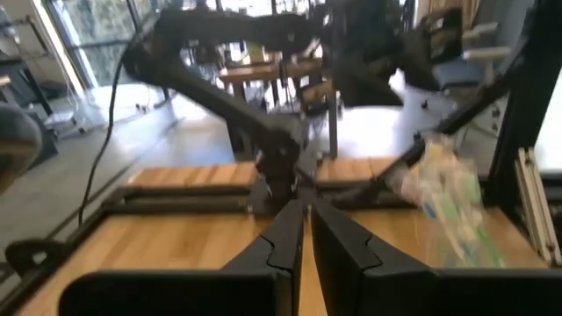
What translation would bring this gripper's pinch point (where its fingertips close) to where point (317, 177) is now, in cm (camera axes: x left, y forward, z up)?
(-6.1, 47.8, -1.6)

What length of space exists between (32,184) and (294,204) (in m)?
3.41

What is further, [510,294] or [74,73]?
[74,73]

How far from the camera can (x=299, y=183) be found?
20.62 inches

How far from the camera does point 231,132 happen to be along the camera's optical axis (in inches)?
98.47

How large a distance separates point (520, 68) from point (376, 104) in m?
0.23

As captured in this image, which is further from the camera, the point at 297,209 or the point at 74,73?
the point at 74,73

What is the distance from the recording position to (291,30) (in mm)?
365

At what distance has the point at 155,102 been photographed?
14.514 feet

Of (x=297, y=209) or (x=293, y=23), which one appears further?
(x=293, y=23)

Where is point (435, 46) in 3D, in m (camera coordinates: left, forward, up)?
(-0.163, 0.301, 0.121)

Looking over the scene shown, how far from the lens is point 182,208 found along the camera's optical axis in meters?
0.56

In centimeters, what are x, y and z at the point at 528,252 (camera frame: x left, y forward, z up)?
(-33.5, 38.4, -12.5)

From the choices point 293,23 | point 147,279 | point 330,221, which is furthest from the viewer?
point 293,23

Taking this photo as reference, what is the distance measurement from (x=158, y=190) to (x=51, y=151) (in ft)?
11.13

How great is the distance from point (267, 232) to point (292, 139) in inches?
14.70

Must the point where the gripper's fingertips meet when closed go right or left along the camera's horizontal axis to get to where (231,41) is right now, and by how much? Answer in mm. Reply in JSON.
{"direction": "left", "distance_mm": 83}

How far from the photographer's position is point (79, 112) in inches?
164.26

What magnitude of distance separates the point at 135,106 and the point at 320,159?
170.85 inches

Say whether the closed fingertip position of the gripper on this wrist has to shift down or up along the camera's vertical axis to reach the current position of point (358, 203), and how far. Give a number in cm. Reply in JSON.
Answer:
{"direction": "down", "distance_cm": 5.5}

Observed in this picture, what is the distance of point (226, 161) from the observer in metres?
2.49

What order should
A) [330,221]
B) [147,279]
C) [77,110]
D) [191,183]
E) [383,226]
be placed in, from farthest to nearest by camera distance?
[77,110] → [191,183] → [383,226] → [330,221] → [147,279]

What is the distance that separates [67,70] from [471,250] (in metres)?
5.70

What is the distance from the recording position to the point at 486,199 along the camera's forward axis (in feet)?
1.51

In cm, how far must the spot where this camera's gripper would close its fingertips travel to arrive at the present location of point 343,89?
21.7

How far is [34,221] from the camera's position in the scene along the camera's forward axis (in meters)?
2.07

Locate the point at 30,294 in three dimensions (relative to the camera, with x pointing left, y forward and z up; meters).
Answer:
(0.379, 0.423, -0.201)
